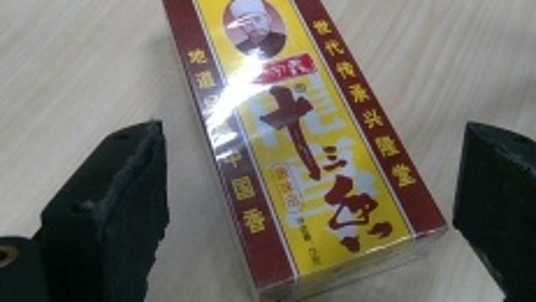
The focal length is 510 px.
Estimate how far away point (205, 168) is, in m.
0.18
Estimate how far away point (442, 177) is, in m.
0.18
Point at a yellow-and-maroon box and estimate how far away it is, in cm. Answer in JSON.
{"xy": [332, 205], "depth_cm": 14.8}
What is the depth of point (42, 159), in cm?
18.1
